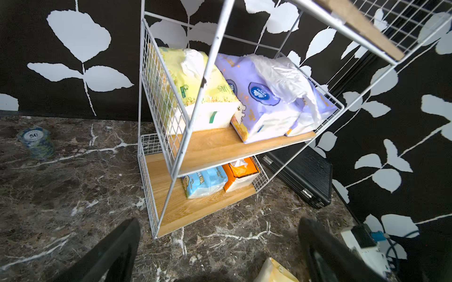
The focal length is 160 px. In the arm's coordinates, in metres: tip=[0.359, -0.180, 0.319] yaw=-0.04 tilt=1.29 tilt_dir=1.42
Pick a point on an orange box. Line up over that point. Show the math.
Orange box: at (240, 172)
Spot straight below the gripper: below the image
Error right in the image ≈ 0.138 m
Error up in the image ≈ 0.205 m
Image right, in the arm's axes = (cos(yaw), sin(yaw)) = (cos(-0.04), sin(-0.04)) = (0.999, -0.040)
Image up, in the arm's axes = (-sin(yaw), cos(yaw)) = (0.040, 0.999)
Move = error right × image right + error up × image up = 0.138 × (0.999, -0.040) + 0.205 × (0.040, 0.999) = (0.146, 0.199) m
Goal = tip + move = (0.359, -0.180) + (0.146, 0.199) = (0.505, 0.019) m
Length of the move = √(0.146² + 0.199²) = 0.247 m
Lined up already (within 0.02 m)? 0.247 ≥ 0.02, so no
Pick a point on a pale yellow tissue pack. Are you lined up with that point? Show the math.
Pale yellow tissue pack: at (191, 80)
Spot straight below the gripper: below the image
Error right in the image ≈ -0.040 m
Error up in the image ≈ 0.142 m
Image right, in the arm's axes = (cos(yaw), sin(yaw)) = (cos(-0.04), sin(-0.04)) = (0.999, -0.040)
Image up, in the arm's axes = (-sin(yaw), cos(yaw)) = (0.040, 0.999)
Move = error right × image right + error up × image up = -0.040 × (0.999, -0.040) + 0.142 × (0.040, 0.999) = (-0.034, 0.143) m
Goal = tip + move = (0.359, -0.180) + (-0.034, 0.143) = (0.325, -0.037) m
Length of the move = √((-0.034)² + 0.143²) = 0.147 m
Lined up (within 0.02 m)? 0.147 ≥ 0.02, so no
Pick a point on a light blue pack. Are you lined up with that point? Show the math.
Light blue pack: at (203, 181)
Spot straight below the gripper: below the image
Error right in the image ≈ 0.045 m
Error up in the image ≈ 0.170 m
Image right, in the arm's axes = (cos(yaw), sin(yaw)) = (cos(-0.04), sin(-0.04)) = (0.999, -0.040)
Image up, in the arm's axes = (-sin(yaw), cos(yaw)) = (0.040, 0.999)
Move = error right × image right + error up × image up = 0.045 × (0.999, -0.040) + 0.170 × (0.040, 0.999) = (0.052, 0.168) m
Goal = tip + move = (0.359, -0.180) + (0.052, 0.168) = (0.411, -0.012) m
Length of the move = √(0.052² + 0.168²) = 0.176 m
Lined up (within 0.02 m)? 0.176 ≥ 0.02, so no
